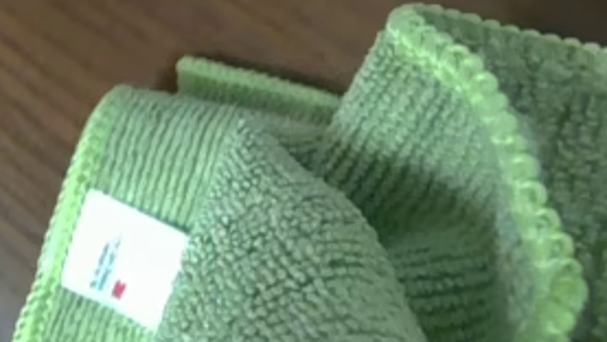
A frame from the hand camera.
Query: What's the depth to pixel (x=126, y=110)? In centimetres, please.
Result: It's 14.0 centimetres away.
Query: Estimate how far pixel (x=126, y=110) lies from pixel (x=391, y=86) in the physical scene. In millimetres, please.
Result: I get 62 millimetres.
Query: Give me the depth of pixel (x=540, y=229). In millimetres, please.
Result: Roughly 82 millimetres from the viewpoint.
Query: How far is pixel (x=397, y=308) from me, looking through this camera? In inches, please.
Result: About 3.0 inches from the camera.
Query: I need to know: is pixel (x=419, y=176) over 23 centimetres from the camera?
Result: Nope.
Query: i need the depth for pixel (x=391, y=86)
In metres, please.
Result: Depth: 0.100 metres.
